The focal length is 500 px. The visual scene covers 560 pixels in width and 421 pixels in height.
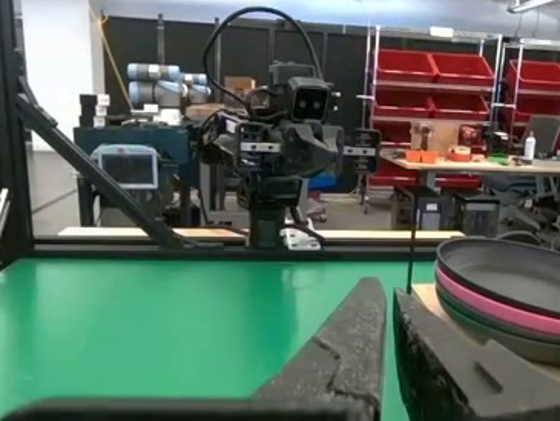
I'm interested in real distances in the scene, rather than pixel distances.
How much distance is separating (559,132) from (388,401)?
139.53 inches

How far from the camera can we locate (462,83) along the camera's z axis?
3573 mm

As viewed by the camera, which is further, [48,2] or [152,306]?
[48,2]

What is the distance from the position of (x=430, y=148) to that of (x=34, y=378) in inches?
116.75

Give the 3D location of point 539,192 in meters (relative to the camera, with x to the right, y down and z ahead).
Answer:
(1.977, -0.133, 3.590)

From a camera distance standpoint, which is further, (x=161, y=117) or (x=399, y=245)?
(x=161, y=117)

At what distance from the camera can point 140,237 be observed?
31.04 inches

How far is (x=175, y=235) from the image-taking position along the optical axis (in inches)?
29.25

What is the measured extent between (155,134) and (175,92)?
0.247 meters

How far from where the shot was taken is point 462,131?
325.5 centimetres

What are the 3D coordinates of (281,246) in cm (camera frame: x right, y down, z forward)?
(0.5, 5.5, 76.1)

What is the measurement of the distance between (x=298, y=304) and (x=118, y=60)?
3.322 meters

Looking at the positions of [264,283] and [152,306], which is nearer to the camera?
[152,306]

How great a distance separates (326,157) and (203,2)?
190.84 inches

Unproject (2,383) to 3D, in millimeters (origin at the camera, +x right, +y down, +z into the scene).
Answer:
(-229, 144, 435)

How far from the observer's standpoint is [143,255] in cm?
74.1

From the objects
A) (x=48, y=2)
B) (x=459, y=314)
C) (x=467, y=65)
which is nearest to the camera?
(x=459, y=314)

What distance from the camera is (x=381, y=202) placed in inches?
162.40

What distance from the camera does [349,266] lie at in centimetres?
73.1

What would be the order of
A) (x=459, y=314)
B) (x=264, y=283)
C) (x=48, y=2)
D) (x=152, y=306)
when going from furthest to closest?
(x=48, y=2)
(x=264, y=283)
(x=152, y=306)
(x=459, y=314)

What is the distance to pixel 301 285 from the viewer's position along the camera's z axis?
2.146 ft

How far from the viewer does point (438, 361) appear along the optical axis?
0.067 metres

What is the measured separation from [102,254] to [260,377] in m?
0.386
